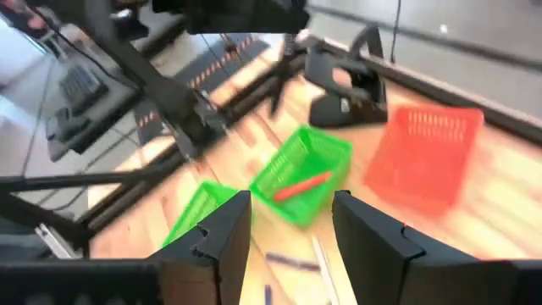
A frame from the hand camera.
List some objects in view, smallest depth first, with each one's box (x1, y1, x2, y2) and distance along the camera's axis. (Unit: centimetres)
1. white pen: [312, 236, 340, 305], 39.4 cm
2. dark purple pen: [266, 252, 320, 272], 40.4 cm
3. red plastic basket: [364, 108, 484, 214], 41.9 cm
4. red marker: [274, 171, 332, 202], 46.6 cm
5. green plastic basket: [250, 126, 352, 226], 51.1 cm
6. green plastic basket: [163, 181, 238, 247], 52.0 cm
7. black keyboard: [60, 65, 108, 116], 105.1 cm

